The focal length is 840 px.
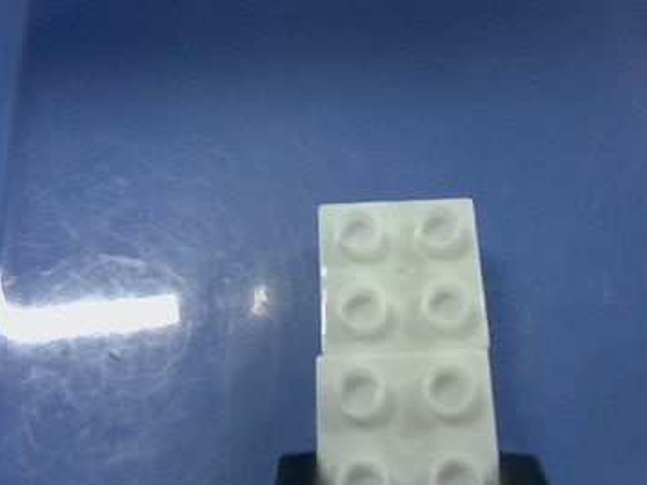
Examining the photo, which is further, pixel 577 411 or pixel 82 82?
pixel 82 82

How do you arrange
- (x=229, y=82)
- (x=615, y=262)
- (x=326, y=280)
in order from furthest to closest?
(x=229, y=82), (x=615, y=262), (x=326, y=280)

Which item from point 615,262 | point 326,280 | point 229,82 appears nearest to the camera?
point 326,280

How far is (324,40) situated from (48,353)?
3.98 inches

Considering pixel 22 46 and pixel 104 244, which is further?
pixel 22 46

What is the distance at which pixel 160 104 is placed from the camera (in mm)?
209

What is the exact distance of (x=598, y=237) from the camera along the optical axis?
0.619ft

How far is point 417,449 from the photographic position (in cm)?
14.9

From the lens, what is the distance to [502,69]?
209 millimetres

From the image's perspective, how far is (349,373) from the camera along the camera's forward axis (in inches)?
6.07

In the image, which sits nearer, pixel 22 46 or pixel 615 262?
pixel 615 262

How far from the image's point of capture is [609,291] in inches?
7.22

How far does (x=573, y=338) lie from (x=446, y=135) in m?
0.06

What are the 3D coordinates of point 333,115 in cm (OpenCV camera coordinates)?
(0.2, -3.1, 20.6)

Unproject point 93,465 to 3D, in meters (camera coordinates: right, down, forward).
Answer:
(-0.046, 0.045, 0.174)

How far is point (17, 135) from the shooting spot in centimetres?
20.8

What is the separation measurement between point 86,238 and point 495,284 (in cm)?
9.3

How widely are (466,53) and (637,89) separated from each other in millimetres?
43

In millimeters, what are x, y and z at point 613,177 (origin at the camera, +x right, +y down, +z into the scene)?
(68, -15, 195)

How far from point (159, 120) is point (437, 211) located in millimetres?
78

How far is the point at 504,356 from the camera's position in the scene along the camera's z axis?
0.587 ft

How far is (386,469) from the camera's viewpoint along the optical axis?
0.15 m
